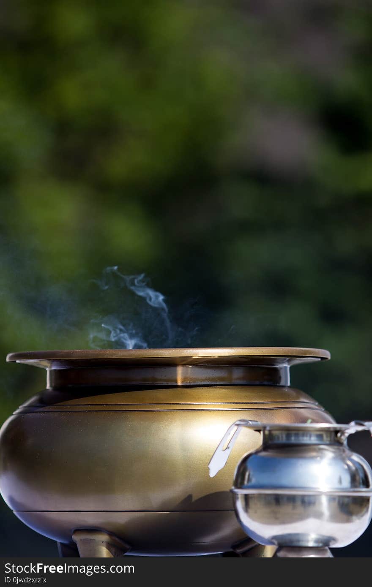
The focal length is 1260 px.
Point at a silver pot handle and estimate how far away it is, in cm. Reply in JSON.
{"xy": [228, 445], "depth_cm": 103.9}
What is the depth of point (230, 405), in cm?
110.9
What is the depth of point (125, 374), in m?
1.133
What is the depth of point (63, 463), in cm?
109.6
